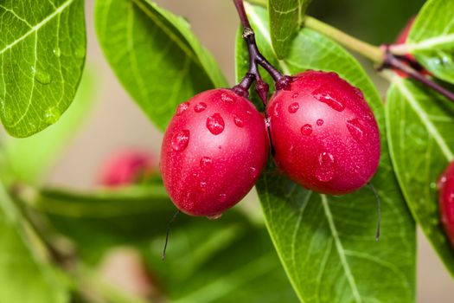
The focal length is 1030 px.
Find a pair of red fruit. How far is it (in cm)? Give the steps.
Position in the image: (241, 142)
Opposite edges: (160, 163), (376, 123)
Apparent size = sqrt((376 - 160)^2 + (163 - 123)^2) = 220 px
Actual size ≈ 3.7 cm
Depth = focal length * actual size / apparent size = 1030 * 3.7 / 220 = 17.3 cm
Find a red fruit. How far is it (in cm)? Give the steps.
Position in the image: (213, 152)
Opposite edges: (190, 214), (234, 93)
Apparent size = sqrt((234 - 190)^2 + (214 - 93)^2) = 129 px
Actual size ≈ 2.1 cm
Depth = focal length * actual size / apparent size = 1030 * 2.1 / 129 = 16.8 cm
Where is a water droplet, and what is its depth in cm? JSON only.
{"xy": [329, 99], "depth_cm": 17.6}
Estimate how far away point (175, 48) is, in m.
0.222
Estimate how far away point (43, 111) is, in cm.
19.4
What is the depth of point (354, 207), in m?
0.213
